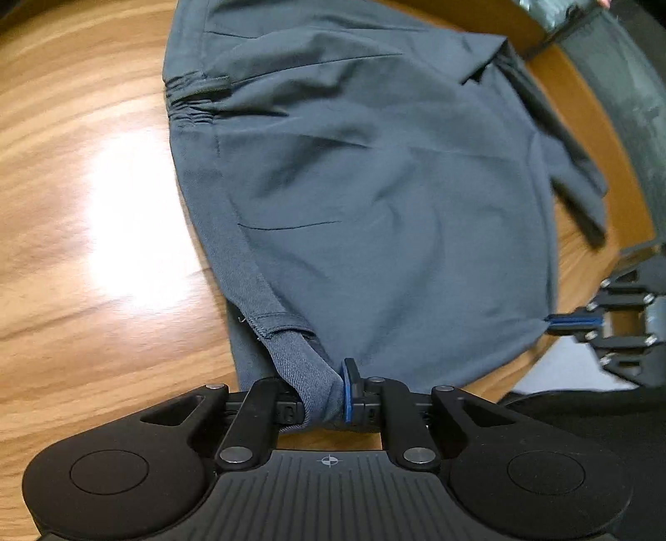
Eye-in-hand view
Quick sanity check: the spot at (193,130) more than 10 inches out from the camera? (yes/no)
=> no
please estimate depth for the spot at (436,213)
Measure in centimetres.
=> 19.1 centimetres
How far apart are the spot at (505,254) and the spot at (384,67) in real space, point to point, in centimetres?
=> 16.4 centimetres
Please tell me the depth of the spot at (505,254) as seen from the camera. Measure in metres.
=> 0.205 metres
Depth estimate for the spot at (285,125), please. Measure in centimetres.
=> 15.0 centimetres
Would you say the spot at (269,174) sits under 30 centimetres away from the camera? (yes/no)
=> yes
